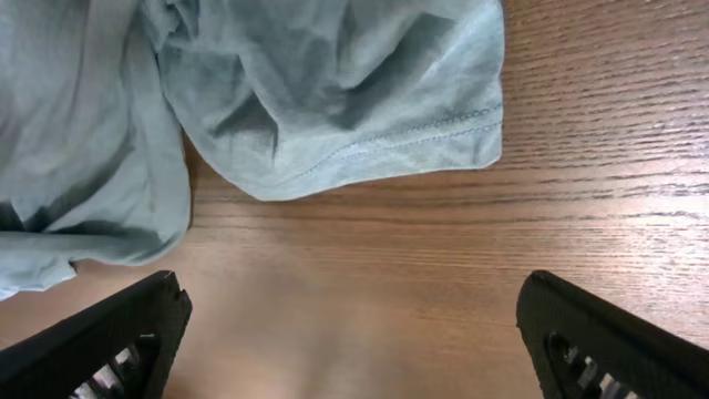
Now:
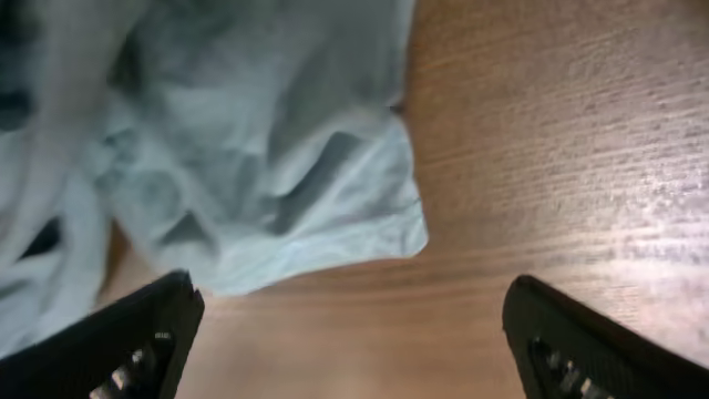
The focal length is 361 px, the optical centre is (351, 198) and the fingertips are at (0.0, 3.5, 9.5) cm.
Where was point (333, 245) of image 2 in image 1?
[396, 151]
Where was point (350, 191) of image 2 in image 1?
[426, 88]
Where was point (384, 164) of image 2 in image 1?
[470, 59]
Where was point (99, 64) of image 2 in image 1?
out of view
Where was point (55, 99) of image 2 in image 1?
out of view
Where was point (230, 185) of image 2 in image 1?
[298, 68]
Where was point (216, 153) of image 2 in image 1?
[284, 31]
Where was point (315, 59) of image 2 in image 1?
out of view
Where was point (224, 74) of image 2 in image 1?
out of view
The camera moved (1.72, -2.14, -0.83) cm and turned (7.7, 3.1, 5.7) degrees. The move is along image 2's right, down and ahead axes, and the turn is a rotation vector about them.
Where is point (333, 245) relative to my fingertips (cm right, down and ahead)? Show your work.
In image 1: (396, 151)
Lens distortion: small
With the camera's turn undone = (396, 151) rotated by (-7.7, -3.1, -5.7) degrees = (374, 197)
Disparity in y = 197 − 245 = -48 px
Pixels from centre = 197 − 198 = -1 px
Depth = (focal length × move down − pixels from centre × move ahead) ÷ disparity = (361 × (-2.14) − (-1) × (-0.83)) ÷ (-48) = (-772.54 − 0.83) ÷ (-48) = -773.37 ÷ (-48) = 16.1 cm
Right of the camera = (x − centre x) × depth ÷ focal length = (333 − 351) × 16.1 ÷ 361 = -0.8 cm
Down from the camera = (y − centre y) × depth ÷ focal length = (245 − 198) × 16.1 ÷ 361 = 2.1 cm
From the fingertips = (right, down, depth) − fingertips = (-0.8, 2.1, 16.1) − (0.0, 3.5, 9.5) = (-0.8, -1.4, 6.6) cm
Would closing now pinch that exact spot? no
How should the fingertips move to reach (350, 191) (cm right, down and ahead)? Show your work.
In image 1: (426, 88)
Lens distortion: small
With the camera's turn undone = (426, 88) rotated by (-7.7, -3.1, -5.7) degrees = (395, 134)
Disparity in y = 134 − 191 = -57 px
Pixels from centre = 134 − 198 = -64 px
Depth = (focal length × move down − pixels from centre × move ahead) ÷ disparity = (361 × (-2.14) − (-64) × (-0.83)) ÷ (-57) = (-772.54 − 53.12) ÷ (-57) = -825.66 ÷ (-57) = 14.5 cm
Right of the camera = (x − centre x) × depth ÷ focal length = (350 − 351) × 14.5 ÷ 361 = 0.0 cm
Down from the camera = (y − centre y) × depth ÷ focal length = (191 − 198) × 14.5 ÷ 361 = -0.3 cm
From the fingertips = (right, down, depth) − fingertips = (0.0, -0.3, 14.5) − (0.0, 3.5, 9.5) = (0.0, -3.8, 5.0) cm
Would closing now pinch that exact spot? no
